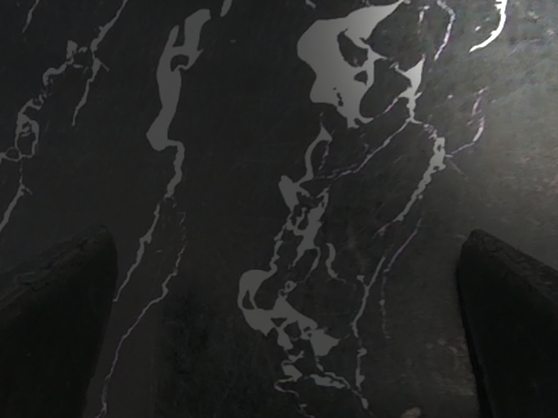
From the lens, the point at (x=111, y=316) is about 0.169 metres away.
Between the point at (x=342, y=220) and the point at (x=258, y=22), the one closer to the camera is the point at (x=342, y=220).
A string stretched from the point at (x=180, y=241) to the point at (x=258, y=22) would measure 0.076 metres.
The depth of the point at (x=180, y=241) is 0.173 metres.
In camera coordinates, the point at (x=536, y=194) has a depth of 0.155 metres.
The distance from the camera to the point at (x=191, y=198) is 0.177 metres.
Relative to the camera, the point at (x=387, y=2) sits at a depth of 0.185 metres.
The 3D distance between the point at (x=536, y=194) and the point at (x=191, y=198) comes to 0.096 metres.
